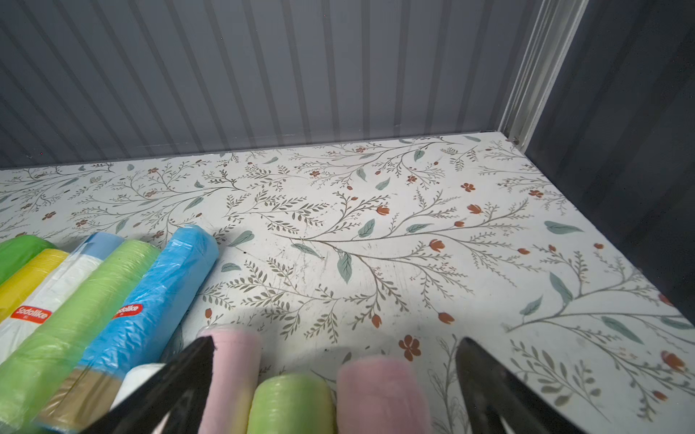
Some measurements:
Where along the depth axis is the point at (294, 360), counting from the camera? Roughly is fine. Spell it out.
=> one hundred ninety-one millimetres
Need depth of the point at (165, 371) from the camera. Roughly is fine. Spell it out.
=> seventy-four millimetres
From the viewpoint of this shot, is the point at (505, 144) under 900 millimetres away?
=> yes
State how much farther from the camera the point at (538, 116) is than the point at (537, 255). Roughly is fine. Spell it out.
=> one hundred forty-seven millimetres
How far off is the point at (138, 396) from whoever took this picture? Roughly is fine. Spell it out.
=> sixty-five millimetres
